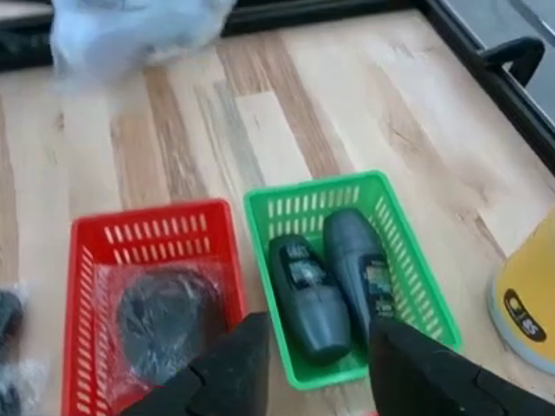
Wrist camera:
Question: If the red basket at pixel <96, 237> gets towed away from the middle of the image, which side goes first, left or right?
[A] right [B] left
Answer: [B]

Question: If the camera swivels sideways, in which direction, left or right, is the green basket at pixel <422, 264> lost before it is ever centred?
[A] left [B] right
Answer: [A]

